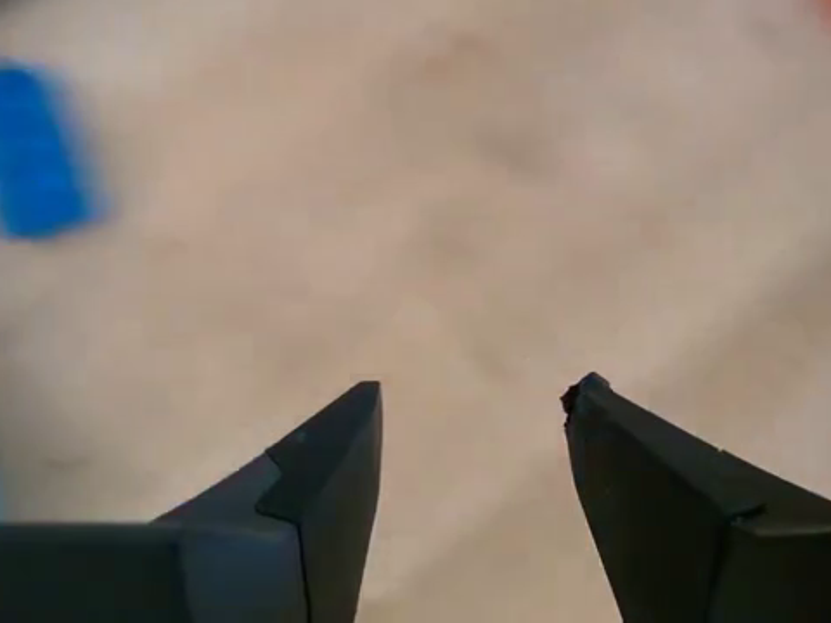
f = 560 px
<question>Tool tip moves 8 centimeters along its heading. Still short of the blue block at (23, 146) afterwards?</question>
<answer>Yes</answer>
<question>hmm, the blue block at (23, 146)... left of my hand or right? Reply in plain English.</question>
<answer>For alignment with the blue block at (23, 146), the direction of travel is left.</answer>
